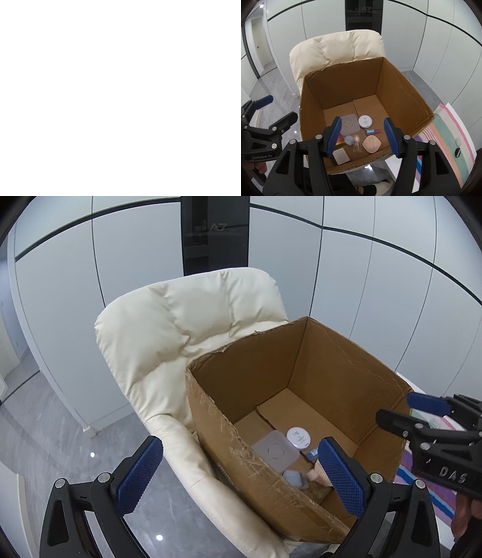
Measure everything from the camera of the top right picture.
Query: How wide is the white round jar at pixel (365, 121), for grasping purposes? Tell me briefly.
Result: It measures about 2.2 inches.
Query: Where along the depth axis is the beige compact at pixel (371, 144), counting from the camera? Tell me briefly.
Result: Its depth is about 11.9 inches.
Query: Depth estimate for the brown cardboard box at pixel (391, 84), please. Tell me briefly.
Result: That's 13.1 inches.
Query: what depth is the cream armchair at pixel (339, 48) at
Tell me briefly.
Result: About 16.3 inches from the camera.
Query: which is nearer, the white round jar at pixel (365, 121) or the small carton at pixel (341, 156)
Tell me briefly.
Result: The small carton is the nearer one.
